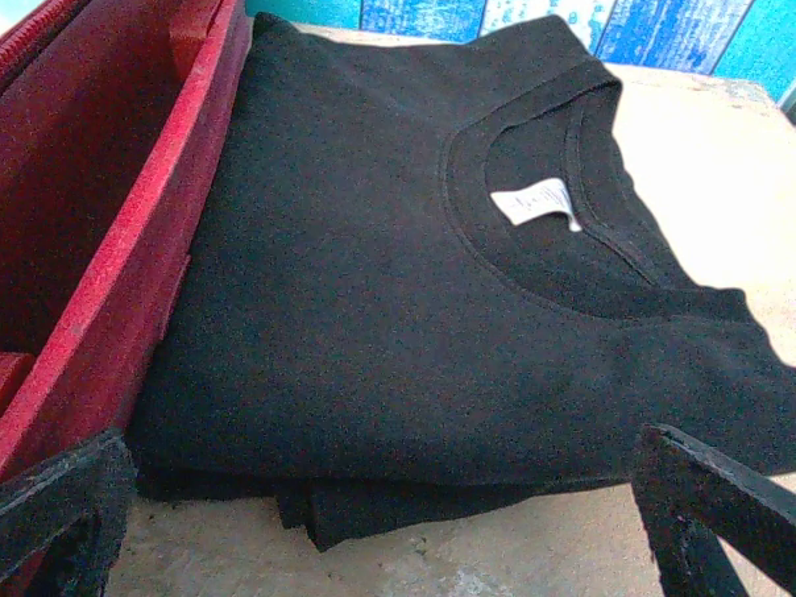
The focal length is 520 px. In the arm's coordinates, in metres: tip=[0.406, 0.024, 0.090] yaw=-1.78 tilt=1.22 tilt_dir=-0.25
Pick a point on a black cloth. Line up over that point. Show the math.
Black cloth: at (372, 336)
Going straight down, the gripper lands at: (357, 565)
Error right in the image ≈ 0.002 m
Error up in the image ≈ 0.066 m
Image right, in the arm's axes = (cos(yaw), sin(yaw)) = (cos(-1.78), sin(-1.78)) = (-0.208, -0.978)
Image up, in the arm's axes = (-sin(yaw), cos(yaw)) = (0.978, -0.208)
Move = error right × image right + error up × image up = 0.002 × (-0.208, -0.978) + 0.066 × (0.978, -0.208) = (0.064, -0.016) m
Target = tip + move = (0.406, 0.024) + (0.064, -0.016) = (0.470, 0.008) m
Length of the move = √(0.064² + (-0.016)²) = 0.066 m
Lined up before the move (within 0.02 m)? 0.066 ≥ 0.02, so no
